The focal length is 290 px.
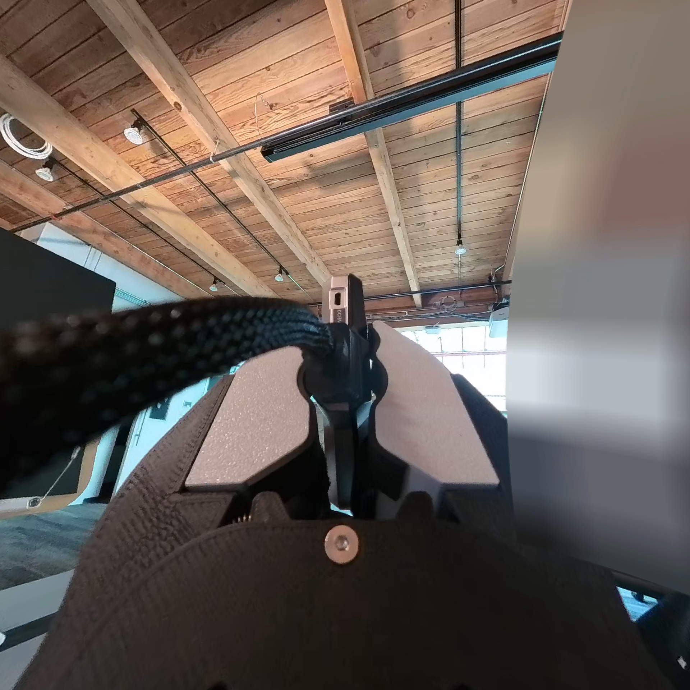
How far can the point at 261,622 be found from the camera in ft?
0.135

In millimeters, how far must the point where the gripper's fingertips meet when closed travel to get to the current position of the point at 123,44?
2764

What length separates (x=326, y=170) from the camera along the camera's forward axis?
2777mm

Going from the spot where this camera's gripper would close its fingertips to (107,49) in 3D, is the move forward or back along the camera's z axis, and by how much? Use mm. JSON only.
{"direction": "forward", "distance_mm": 1866}

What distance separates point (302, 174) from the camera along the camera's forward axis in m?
2.836

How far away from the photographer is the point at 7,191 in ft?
9.744

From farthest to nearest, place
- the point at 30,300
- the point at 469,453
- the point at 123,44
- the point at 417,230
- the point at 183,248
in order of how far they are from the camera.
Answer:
the point at 183,248 → the point at 417,230 → the point at 123,44 → the point at 30,300 → the point at 469,453

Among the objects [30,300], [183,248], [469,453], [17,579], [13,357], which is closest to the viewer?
[13,357]

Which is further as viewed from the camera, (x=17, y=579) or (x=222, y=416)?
(x=17, y=579)

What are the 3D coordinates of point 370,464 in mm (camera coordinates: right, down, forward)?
(7, 32, 76)

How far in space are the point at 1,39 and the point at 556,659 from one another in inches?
148.58

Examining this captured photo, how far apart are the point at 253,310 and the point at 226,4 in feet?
9.061

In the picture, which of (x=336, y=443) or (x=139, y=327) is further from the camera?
(x=336, y=443)

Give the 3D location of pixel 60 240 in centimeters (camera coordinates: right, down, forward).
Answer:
(-379.8, -139.4, 386.5)

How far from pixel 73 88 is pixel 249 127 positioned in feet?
4.382

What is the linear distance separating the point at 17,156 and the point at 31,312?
4.052 meters

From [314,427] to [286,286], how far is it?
503.5 centimetres

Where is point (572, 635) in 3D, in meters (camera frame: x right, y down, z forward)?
(0.031, 0.040, 0.040)

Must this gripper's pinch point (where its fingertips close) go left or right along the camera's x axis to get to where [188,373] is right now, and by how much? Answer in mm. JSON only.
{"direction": "left", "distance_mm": 25}

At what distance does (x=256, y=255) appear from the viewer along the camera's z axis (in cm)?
415.1

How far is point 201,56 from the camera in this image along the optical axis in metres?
2.016

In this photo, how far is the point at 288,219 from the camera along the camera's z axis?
334.5 cm

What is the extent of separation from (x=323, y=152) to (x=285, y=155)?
1.858 ft

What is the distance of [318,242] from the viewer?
380.3 centimetres

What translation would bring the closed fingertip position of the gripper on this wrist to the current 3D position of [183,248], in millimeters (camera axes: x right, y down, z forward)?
(-2283, -1355, 3950)

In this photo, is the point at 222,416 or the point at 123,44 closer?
the point at 222,416

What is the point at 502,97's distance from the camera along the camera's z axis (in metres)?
2.099
